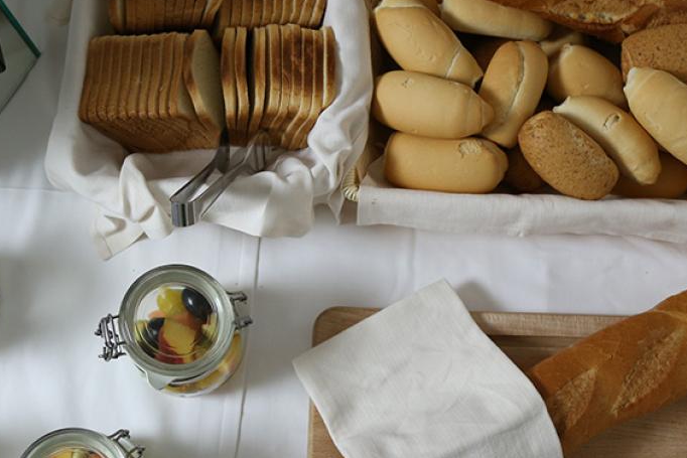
[request] Please tell me how long the bread roll located at (443, 164) is. Roughly is fine.
[reply] 11 centimetres
[request] Need depth of the glass jar with clip lid located at (178, 329) from the camera. Roughly is fine.
[reply] 109 centimetres
[request] Planning a pinch grasp on the bread roll located at (443, 164): how wide is it? Roughly is fine.
[reply] 5 centimetres
[request] The glass jar with clip lid located at (178, 329) — how wide is it in reality? Roughly is fine.
[reply] 11 centimetres
